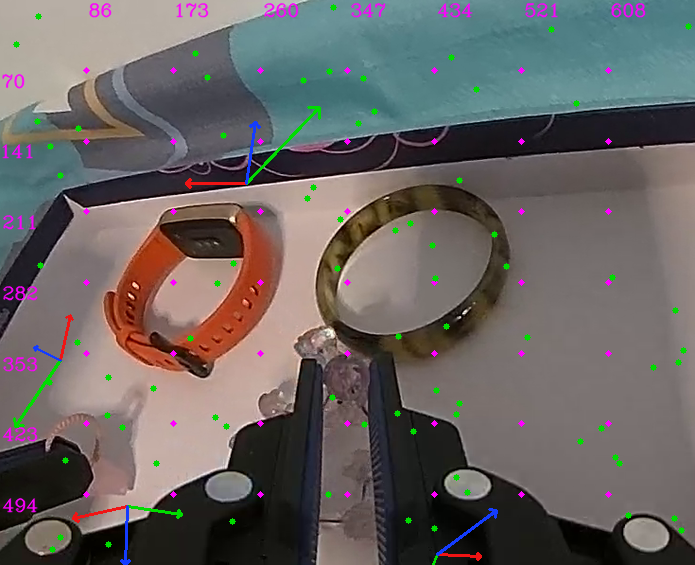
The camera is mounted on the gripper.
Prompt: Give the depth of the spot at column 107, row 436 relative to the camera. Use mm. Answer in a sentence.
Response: The range from the camera to the spot at column 107, row 436 is 198 millimetres.

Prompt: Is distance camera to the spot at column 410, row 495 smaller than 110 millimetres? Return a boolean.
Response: true

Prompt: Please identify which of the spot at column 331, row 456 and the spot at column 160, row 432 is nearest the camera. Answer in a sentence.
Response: The spot at column 331, row 456 and the spot at column 160, row 432 differ in depth, and the closer of them is the spot at column 331, row 456.

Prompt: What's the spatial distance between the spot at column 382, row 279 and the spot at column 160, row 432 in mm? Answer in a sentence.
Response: The straight-line distance between the spot at column 382, row 279 and the spot at column 160, row 432 is 92 millimetres.

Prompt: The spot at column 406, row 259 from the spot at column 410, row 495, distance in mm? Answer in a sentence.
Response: Going straight from the spot at column 406, row 259 to the spot at column 410, row 495 covers 113 millimetres.

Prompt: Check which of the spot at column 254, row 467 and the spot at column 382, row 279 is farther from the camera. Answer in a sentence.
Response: Checking the spot at column 254, row 467 against the spot at column 382, row 279, the farther from the camera turns out to be the spot at column 382, row 279.

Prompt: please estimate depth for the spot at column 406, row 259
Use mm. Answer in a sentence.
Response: Along the camera's viewing axis, the spot at column 406, row 259 is 187 millimetres out.

